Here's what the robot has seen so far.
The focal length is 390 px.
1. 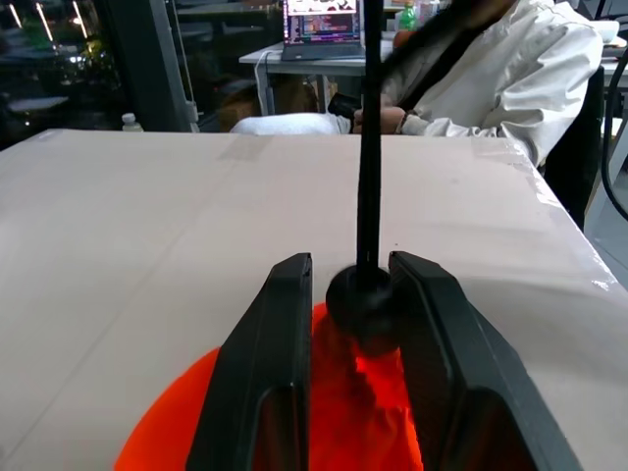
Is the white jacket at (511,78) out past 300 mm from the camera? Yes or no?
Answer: Yes
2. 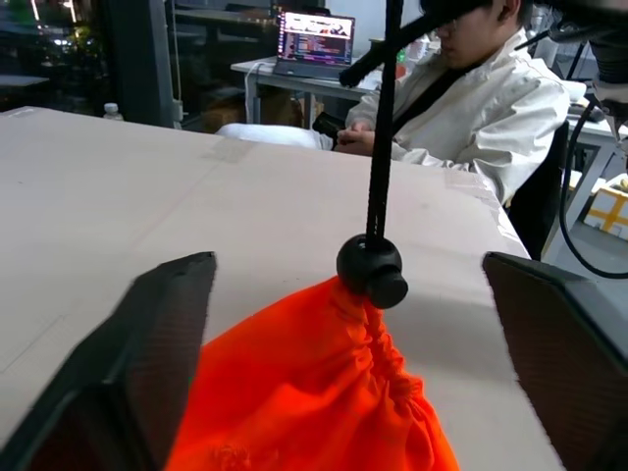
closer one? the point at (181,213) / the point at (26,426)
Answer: The point at (26,426), it seems.
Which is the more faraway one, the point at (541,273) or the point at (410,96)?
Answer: The more distant is the point at (410,96).
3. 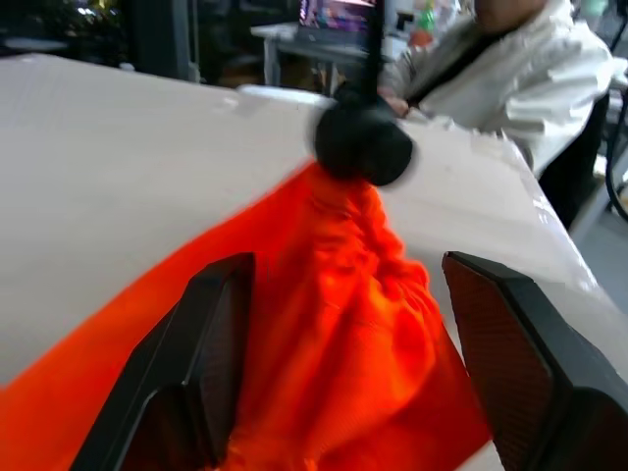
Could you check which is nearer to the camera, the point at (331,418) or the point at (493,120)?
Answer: The nearer one is the point at (331,418).
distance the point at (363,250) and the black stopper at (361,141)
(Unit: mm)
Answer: It's about 26 mm.
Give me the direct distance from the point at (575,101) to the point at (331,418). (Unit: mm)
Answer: It comes to 911 mm.
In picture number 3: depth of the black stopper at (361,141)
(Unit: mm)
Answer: About 88 mm from the camera.
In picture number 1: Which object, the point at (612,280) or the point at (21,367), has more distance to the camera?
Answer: the point at (612,280)
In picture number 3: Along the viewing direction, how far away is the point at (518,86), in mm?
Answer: I'd say 817 mm.
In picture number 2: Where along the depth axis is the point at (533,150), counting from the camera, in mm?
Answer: 815 mm.
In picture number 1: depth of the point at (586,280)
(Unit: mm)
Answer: That's 301 mm.
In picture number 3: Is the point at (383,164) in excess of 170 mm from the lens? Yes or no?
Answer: No
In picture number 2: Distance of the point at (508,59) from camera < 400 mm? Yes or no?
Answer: No
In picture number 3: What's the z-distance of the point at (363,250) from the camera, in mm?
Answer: Its depth is about 94 mm.
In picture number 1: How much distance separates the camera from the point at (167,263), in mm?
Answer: It's 338 mm away.
